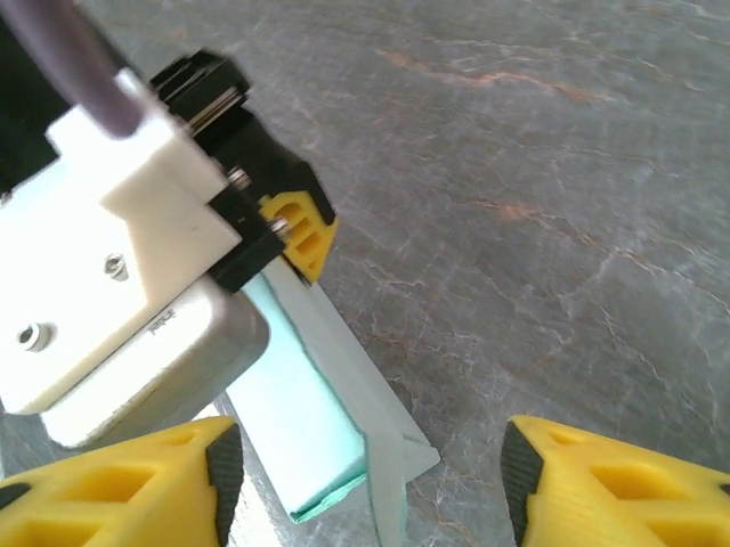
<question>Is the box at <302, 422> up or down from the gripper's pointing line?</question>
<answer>Move the gripper down.</answer>
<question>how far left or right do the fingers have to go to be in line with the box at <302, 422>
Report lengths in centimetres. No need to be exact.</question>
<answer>Approximately 2 centimetres left.</answer>
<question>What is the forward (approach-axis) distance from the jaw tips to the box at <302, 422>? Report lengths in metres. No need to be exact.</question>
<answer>Estimated 0.05 metres.</answer>
